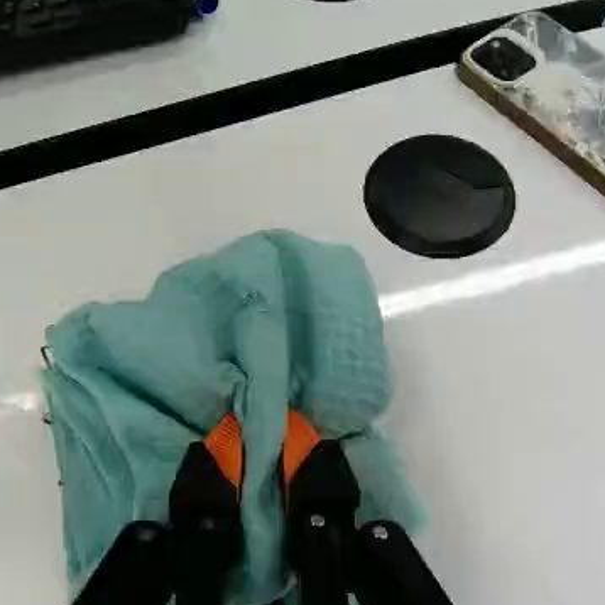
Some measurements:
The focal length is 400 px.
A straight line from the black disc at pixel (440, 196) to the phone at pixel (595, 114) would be 115mm long.
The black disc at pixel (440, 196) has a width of 91mm.
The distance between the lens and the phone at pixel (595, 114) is 249mm.
